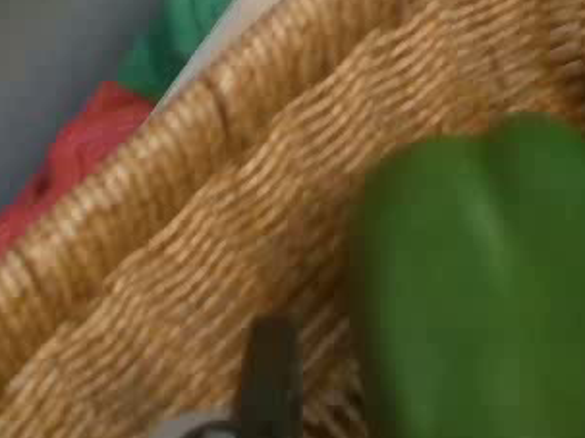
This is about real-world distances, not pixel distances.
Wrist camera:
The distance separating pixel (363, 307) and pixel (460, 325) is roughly 2 cm.
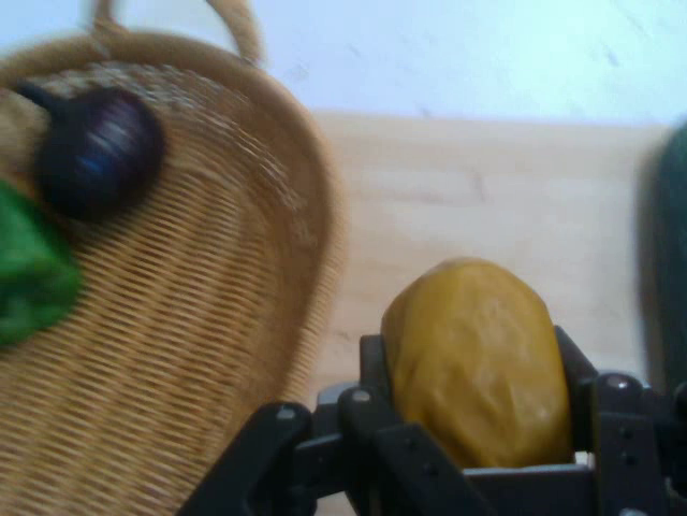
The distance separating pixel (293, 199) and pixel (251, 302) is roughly 7 cm.
